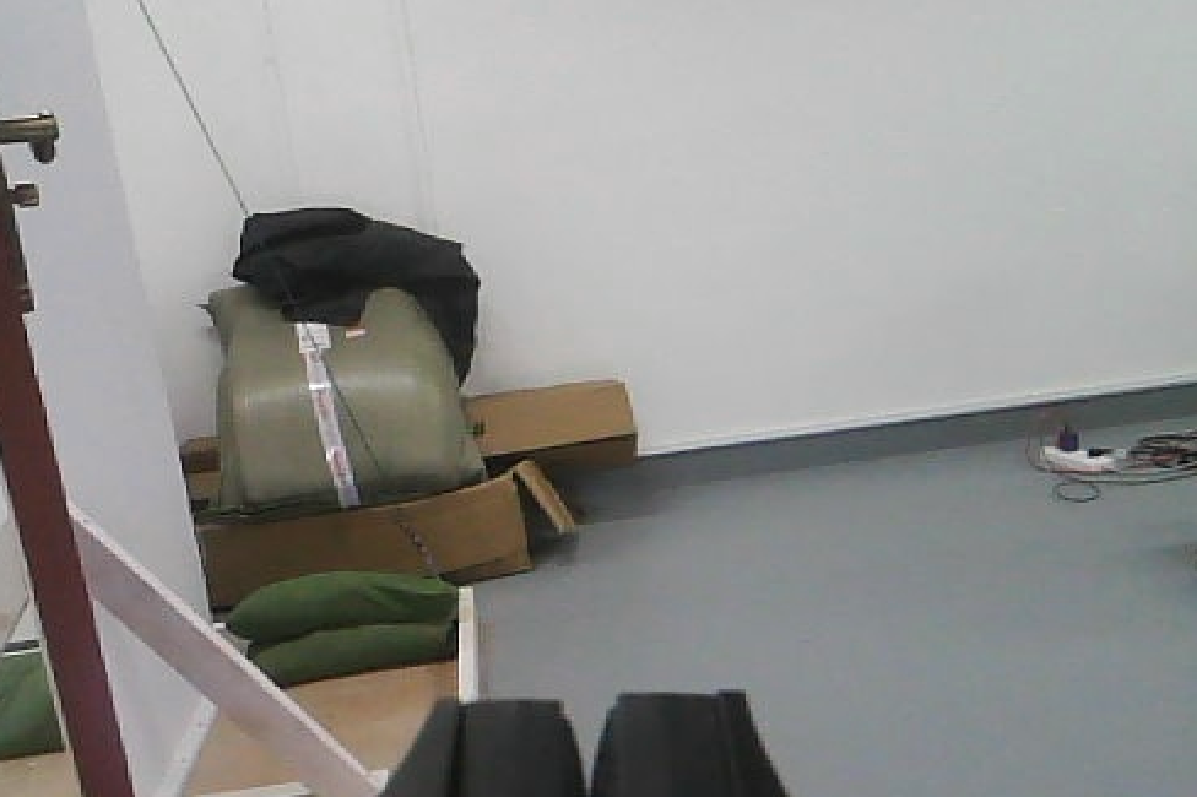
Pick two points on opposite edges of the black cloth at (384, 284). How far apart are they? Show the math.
Real span ≈ 59.8 cm
Edges: (240, 233), (474, 316)
Span in pixels = √((474 − 240)² + (316 − 233)²) = 248 px
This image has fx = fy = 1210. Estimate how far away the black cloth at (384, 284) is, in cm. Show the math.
Distance = focal length × real span ÷ span in pixels = 1210 × 59.8 ÷ 248 = 291.8 cm
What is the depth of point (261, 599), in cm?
239.9
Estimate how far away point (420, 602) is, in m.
2.384
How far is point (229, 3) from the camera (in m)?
3.029
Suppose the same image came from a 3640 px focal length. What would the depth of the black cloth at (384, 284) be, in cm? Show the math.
Distance = focal length × real span ÷ span in pixels = 3640 × 59.8 ÷ 248 = 877.7 cm
